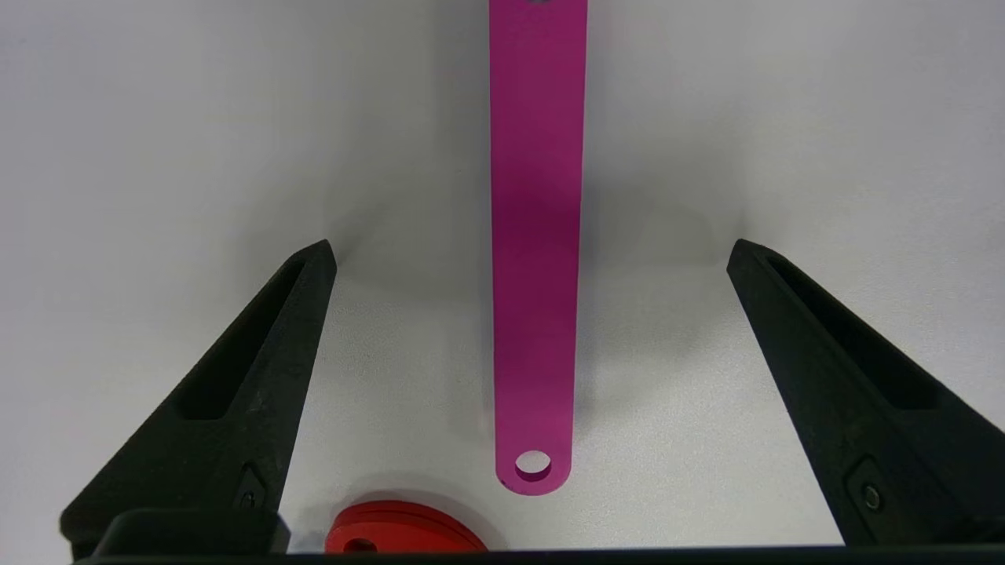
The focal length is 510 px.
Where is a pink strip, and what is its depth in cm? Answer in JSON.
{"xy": [535, 28], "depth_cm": 9.3}
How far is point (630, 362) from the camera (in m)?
0.137
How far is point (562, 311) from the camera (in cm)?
11.8
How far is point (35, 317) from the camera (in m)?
0.134
